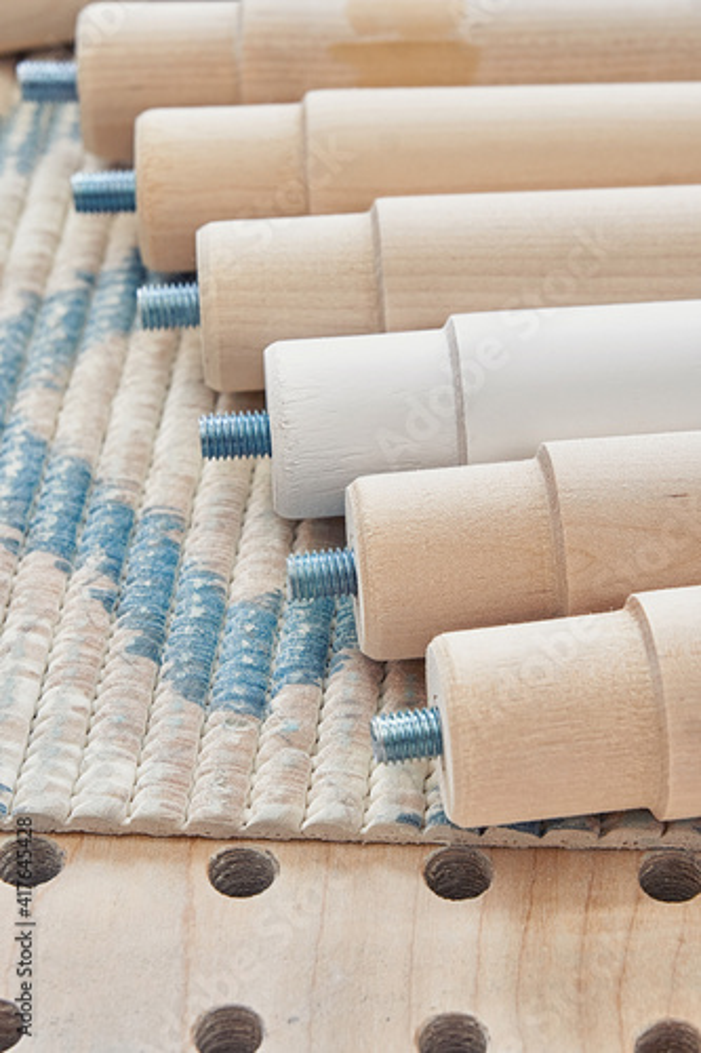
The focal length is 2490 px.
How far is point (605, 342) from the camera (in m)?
0.523
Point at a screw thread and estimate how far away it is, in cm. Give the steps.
Location: (323, 573)
Opposite edges: (289, 580), (354, 569)
Span in the image = √((354 − 289)² + (580 − 569)²) = 66 px
Real span ≈ 1.3 cm
Depth = focal length × real span ÷ span in the image = 2490 × 1.3 ÷ 66 = 49.0 cm
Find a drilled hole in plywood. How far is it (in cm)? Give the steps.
Location: (243, 872)
Opposite edges: (209, 875), (278, 868)
Span in the image = √((278 − 209)² + (875 − 868)²) = 69 px
Real span ≈ 1.3 cm
Depth = focal length × real span ÷ span in the image = 2490 × 1.3 ÷ 69 = 46.9 cm
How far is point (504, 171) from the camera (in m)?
0.583
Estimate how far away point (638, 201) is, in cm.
55.6
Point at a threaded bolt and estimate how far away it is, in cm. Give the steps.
Location: (234, 434)
Opposite edges: (201, 436), (268, 434)
Span in the image = √((268 − 201)² + (436 − 434)²) = 67 px
Real span ≈ 1.4 cm
Depth = focal length × real span ÷ span in the image = 2490 × 1.4 ÷ 67 = 52.0 cm
